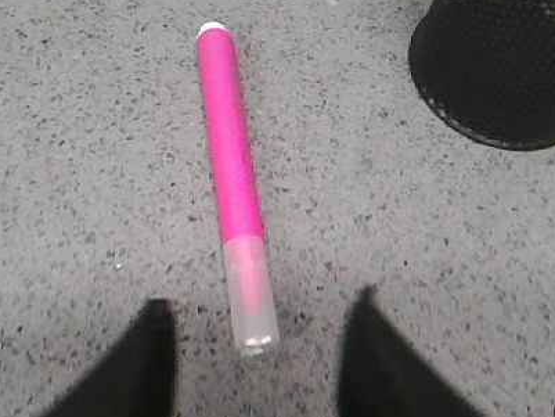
<question>Estimate the camera's range to the spot at (177,187).
(A) 26.1 centimeters
(B) 4.1 centimeters
(C) 14.1 centimeters
(D) 7.7 centimeters</question>
<answer>A</answer>
<question>Given the spot at (251,162) and the spot at (415,0), return the one farther from the camera.
(A) the spot at (415,0)
(B) the spot at (251,162)</question>
<answer>A</answer>
<question>Please identify which of the spot at (188,179) and the spot at (159,352) is nearest the camera.
(A) the spot at (188,179)
(B) the spot at (159,352)</question>
<answer>B</answer>
<question>How far does the spot at (134,28) sit from the spot at (177,187)?
(A) 4.4 centimeters
(B) 7.8 centimeters
(C) 13.8 centimeters
(D) 2.5 centimeters</question>
<answer>B</answer>
<question>Give me the depth of the spot at (122,24).
(A) 49.3 centimeters
(B) 28.9 centimeters</question>
<answer>B</answer>
<question>How far does the camera sit from the spot at (134,28)?
(A) 73.7 centimeters
(B) 28.8 centimeters
(C) 46.1 centimeters</question>
<answer>B</answer>
<question>Not the pixel distance, the real one: how far is the spot at (122,24) from the spot at (415,0)?
(A) 13.4 centimeters
(B) 9.4 centimeters</question>
<answer>A</answer>
<question>How far is the spot at (188,179) away from the spot at (159,352)?
(A) 14.5 centimeters
(B) 7.8 centimeters</question>
<answer>A</answer>
